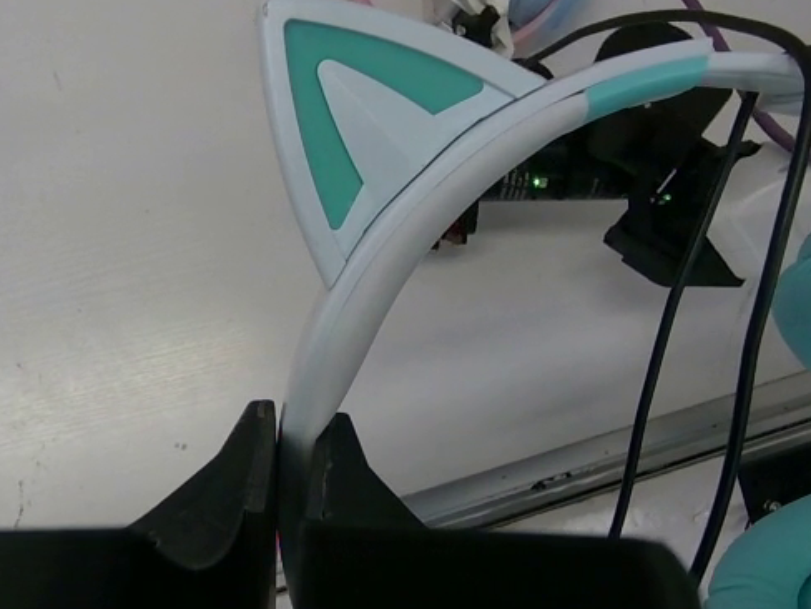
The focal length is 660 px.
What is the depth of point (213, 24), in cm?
51.5
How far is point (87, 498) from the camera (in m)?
0.476
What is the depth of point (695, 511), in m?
0.519
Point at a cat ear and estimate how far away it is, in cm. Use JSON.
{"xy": [374, 90], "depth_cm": 11.6}
